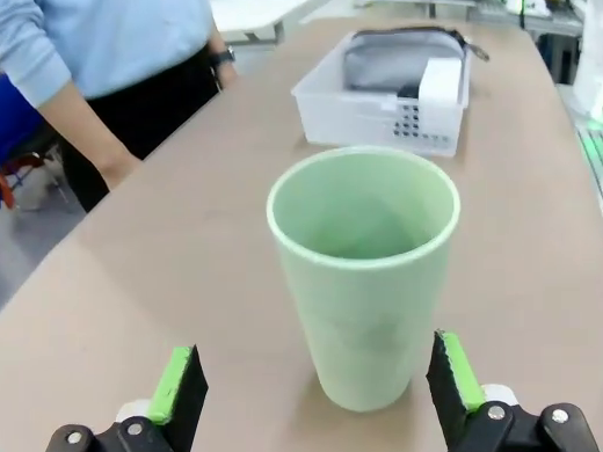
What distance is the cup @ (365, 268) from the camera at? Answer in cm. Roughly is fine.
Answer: 15
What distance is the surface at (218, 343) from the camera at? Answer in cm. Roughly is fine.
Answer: 32
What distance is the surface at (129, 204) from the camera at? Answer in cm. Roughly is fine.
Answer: 49
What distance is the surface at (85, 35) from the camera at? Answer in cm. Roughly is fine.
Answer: 54
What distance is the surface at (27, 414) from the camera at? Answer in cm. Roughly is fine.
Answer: 28
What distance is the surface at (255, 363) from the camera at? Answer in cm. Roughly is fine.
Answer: 31
